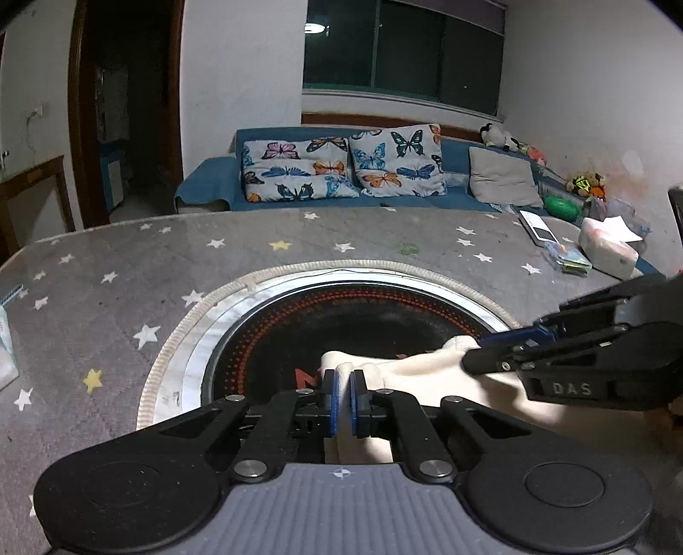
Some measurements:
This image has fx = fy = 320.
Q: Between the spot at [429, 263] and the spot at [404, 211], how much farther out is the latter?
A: Around 147 mm
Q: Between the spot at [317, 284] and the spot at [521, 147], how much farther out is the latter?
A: Around 1828 mm
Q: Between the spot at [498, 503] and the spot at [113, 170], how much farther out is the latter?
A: Around 2300 mm
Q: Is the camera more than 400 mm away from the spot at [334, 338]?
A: No
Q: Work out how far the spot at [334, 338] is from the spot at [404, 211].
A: Around 328 mm
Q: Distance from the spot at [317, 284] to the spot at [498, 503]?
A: Around 274 mm
